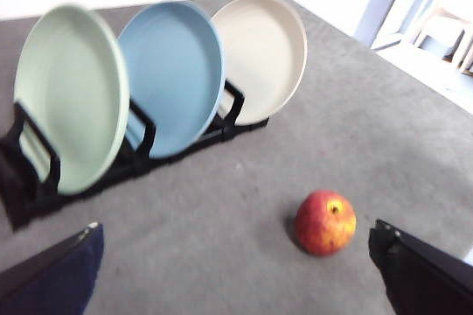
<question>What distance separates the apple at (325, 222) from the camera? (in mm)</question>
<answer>465</answer>
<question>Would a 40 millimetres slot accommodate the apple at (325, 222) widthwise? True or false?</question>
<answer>False.</answer>
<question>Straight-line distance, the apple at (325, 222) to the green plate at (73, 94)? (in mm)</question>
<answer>330</answer>
